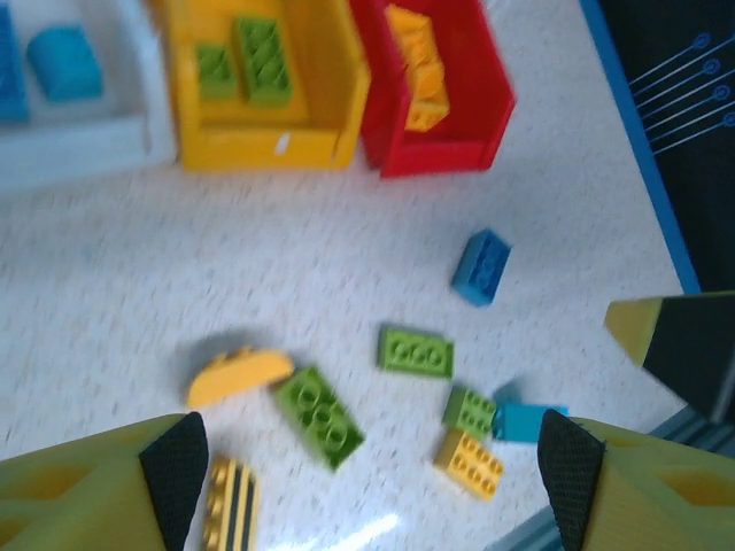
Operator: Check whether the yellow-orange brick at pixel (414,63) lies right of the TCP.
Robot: yes
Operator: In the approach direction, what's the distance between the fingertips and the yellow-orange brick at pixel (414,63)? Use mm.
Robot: 352
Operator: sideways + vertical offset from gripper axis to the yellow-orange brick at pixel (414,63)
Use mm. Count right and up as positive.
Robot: [32, 61]
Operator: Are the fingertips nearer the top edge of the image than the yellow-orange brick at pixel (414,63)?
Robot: no
